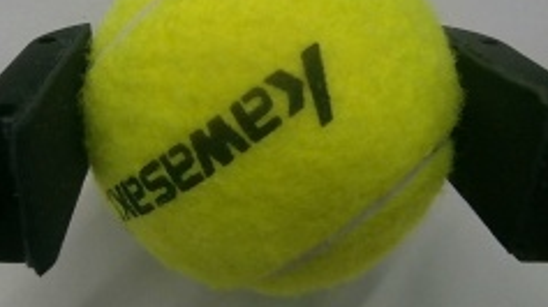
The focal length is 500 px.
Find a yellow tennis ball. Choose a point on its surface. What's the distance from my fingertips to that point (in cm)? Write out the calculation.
Where the fingertips would meet: pixel (250, 82), depth: about 10.8 cm
Yellow tennis ball: pixel (271, 91), depth: about 7.7 cm
Forward = object depth - fingertip depth = 7.7 - 10.8 = -3.1 cm
Right of the fingertips: about 0.2 cm
Down from the fingertips: about 0.3 cm
Total distance = sqrt(forward^2 + right^2 + down^2) = sqrt((-3.1)^2 + 0.2^2 + 0.3^2) = 3.1 cm
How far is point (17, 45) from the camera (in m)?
0.140
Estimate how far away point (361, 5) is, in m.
0.081
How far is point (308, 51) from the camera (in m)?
0.077
